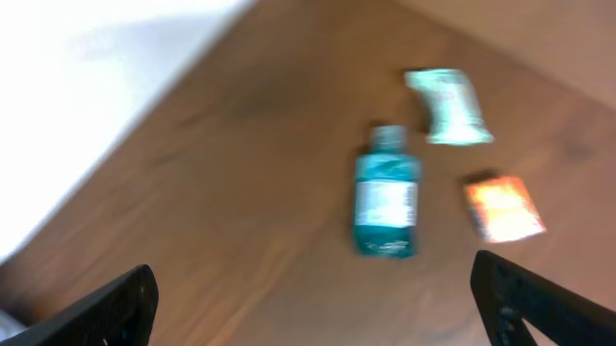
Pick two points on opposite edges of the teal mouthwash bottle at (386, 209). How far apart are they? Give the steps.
True size ≈ 18.9 cm
Endpoints: (385, 255), (389, 126)
Size in the image = √((389 - 385)² + (255 - 126)²) = 129 px
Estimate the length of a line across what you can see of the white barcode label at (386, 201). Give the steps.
True size ≈ 6.0 cm
Endpoints: (385, 225), (387, 180)
Size in the image = √((387 - 385)² + (225 - 180)²) = 45 px
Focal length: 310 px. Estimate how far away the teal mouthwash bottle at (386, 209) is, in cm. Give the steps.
Distance = focal length × true size / size in the image = 310 × 18.9 / 129 = 45.4 cm
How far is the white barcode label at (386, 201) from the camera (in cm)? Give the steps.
Distance = focal length × true size / size in the image = 310 × 6.0 / 45 = 41.3 cm
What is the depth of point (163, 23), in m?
0.454
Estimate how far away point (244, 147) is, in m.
0.496
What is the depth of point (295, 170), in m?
0.474
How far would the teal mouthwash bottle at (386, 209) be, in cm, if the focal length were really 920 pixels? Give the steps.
Distance = focal length × true size / size in the image = 920 × 18.9 / 129 = 134.8 cm
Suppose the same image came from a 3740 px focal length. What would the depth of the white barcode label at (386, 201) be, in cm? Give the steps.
Distance = focal length × true size / size in the image = 3740 × 6.0 / 45 = 498.7 cm
